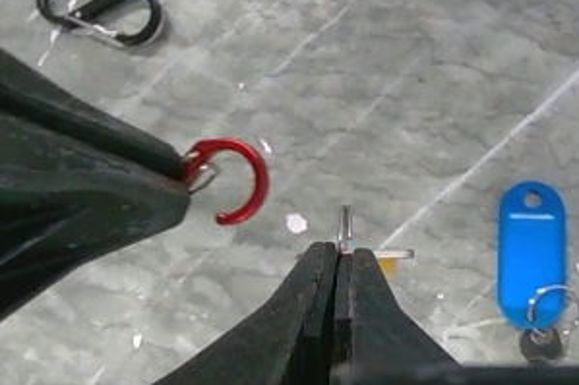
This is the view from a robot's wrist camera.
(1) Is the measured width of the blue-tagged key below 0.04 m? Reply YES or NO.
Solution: YES
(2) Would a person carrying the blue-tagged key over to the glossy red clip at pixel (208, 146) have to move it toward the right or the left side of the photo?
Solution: left
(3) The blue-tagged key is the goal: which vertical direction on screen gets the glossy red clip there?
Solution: down
